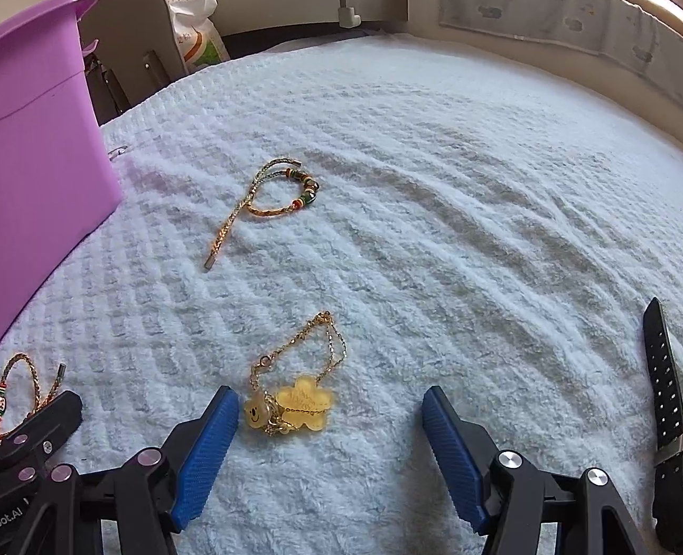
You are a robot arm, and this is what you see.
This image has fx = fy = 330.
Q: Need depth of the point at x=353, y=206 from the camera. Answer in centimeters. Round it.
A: 19 centimeters, roughly.
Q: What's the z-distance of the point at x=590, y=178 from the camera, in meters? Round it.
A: Approximately 0.23 meters.
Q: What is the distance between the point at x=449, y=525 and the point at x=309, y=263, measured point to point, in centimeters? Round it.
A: I'd say 13 centimeters.
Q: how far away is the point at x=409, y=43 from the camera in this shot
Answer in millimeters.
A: 729 millimeters.
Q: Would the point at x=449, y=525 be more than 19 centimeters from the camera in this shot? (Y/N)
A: N
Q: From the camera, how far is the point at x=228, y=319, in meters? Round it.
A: I'd estimate 0.14 meters.
